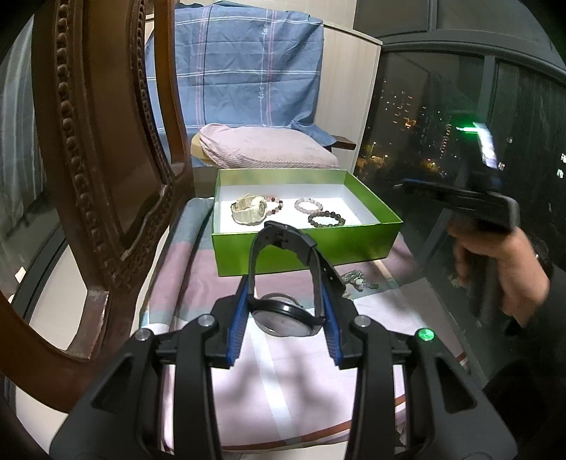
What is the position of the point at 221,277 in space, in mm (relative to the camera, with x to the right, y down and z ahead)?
(-82, 70, 277)

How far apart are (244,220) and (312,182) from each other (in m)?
0.174

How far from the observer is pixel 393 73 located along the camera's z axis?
87.6 centimetres

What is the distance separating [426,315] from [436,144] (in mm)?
824

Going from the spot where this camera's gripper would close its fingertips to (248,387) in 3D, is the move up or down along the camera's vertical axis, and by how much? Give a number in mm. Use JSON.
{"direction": "down", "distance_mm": 121}

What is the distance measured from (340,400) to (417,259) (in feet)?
2.838

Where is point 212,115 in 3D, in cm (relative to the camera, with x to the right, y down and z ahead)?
(-33.2, -51.6, 89.6)

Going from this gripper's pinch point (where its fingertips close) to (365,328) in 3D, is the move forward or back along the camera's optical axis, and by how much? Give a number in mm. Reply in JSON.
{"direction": "back", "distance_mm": 62}

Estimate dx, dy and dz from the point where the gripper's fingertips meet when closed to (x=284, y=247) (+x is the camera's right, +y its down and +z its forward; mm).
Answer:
(2, -20, 12)

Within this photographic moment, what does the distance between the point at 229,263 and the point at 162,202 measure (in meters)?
0.116

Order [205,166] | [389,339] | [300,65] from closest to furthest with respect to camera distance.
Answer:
[389,339]
[205,166]
[300,65]

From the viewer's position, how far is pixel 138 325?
0.500 feet

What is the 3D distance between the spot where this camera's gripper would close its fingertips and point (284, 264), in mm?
158

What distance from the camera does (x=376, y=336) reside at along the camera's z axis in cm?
6.4

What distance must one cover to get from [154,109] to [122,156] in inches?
34.14

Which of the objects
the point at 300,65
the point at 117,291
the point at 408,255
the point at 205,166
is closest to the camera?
the point at 117,291

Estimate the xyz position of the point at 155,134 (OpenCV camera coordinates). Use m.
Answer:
(-0.162, -0.115, 0.225)

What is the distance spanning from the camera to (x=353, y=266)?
320 mm

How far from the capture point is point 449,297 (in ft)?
2.137

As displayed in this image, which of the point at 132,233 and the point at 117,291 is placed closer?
the point at 117,291

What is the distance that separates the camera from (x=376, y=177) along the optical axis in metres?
1.185

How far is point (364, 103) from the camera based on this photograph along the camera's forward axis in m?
1.082

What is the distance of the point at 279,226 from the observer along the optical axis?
0.135 m

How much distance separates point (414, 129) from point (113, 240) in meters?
1.157

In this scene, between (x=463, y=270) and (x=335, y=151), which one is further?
(x=335, y=151)

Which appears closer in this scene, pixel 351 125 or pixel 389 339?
pixel 389 339

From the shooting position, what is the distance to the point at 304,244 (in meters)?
0.129
